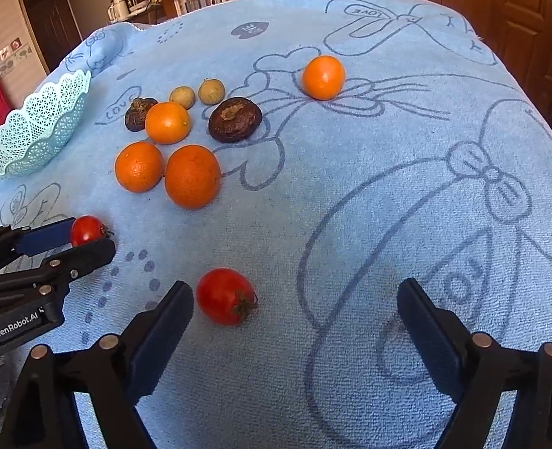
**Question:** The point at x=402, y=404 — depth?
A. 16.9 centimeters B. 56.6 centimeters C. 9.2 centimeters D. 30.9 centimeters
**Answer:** C

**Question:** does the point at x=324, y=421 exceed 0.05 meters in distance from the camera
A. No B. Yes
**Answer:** B

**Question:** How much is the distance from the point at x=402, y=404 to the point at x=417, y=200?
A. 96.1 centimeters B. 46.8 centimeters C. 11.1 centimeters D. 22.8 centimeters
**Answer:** C

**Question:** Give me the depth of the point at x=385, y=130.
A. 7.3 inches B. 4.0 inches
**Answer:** A

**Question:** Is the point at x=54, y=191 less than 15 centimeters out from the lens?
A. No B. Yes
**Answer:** A

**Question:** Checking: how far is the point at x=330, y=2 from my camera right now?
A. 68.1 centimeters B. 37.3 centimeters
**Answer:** B

